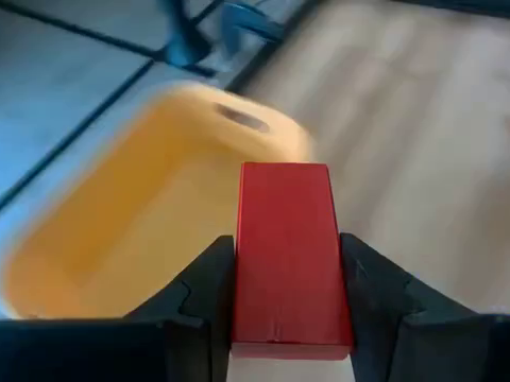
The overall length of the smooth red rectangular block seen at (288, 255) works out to 6 centimetres.
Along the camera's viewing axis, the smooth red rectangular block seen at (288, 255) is 9 centimetres out.
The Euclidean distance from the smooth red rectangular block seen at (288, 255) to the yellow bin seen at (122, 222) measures 22 centimetres.
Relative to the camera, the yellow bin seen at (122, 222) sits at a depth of 28 centimetres.
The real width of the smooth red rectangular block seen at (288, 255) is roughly 3 centimetres.
